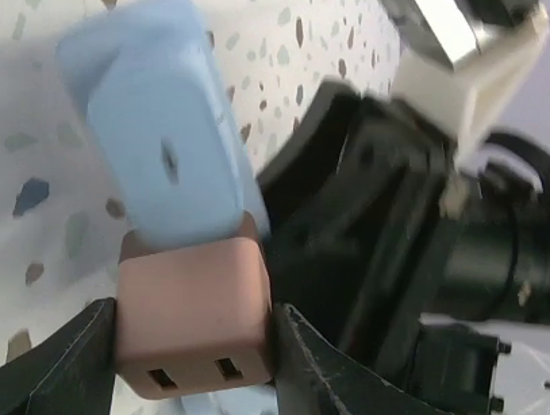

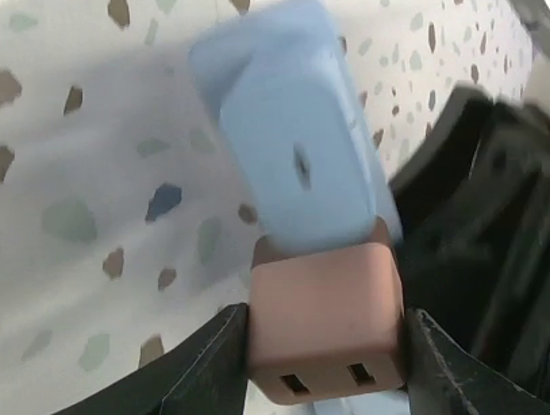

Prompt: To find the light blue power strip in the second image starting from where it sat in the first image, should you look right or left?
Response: right

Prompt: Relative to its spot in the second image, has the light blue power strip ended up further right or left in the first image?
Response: left

